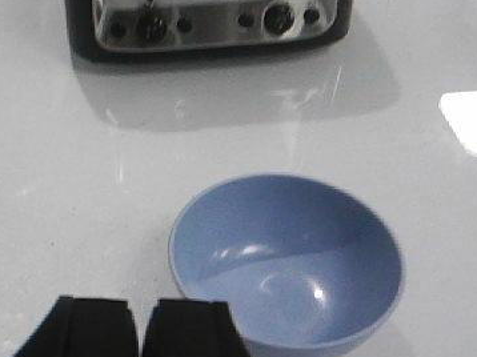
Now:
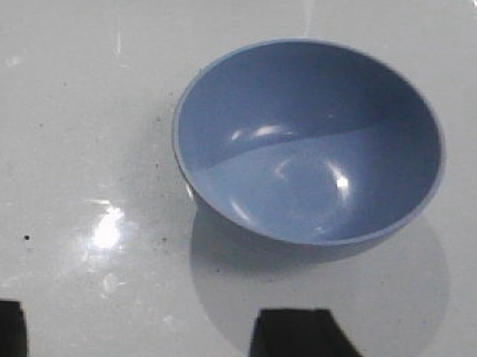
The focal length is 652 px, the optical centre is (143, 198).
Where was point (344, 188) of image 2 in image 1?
[322, 300]
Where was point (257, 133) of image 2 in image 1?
[244, 252]
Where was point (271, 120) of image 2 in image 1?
[255, 241]
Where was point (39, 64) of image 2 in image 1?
[52, 191]
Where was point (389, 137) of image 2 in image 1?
[359, 256]
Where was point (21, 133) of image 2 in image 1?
[35, 251]
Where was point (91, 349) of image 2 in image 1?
out of view
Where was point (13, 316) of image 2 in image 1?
on the gripper
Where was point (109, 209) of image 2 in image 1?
hidden
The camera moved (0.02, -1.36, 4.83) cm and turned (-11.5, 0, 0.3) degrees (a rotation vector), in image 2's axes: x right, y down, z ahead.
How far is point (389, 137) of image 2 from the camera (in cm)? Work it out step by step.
Same point in image 1: (359, 256)
Lens distortion: small
With the camera's turn undone = (359, 256) rotated by (11.5, 0, -0.3) degrees = (360, 124)
Parallax in x = 360 - 389 = -29 px
Pixels from centre = 360 - 143 = 217 px
Depth = (focal length · move right - pixels from centre · move ahead) / parallax = (652 · 0.02 - 217 · 4.83) / (-29) = (13.04 - 1048.11) / (-29) = -1035.07 / (-29) = 35.7 cm
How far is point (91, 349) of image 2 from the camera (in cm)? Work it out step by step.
Same point in image 1: out of view, so can't triangulate
Depth by eye ≈ 33.2 cm
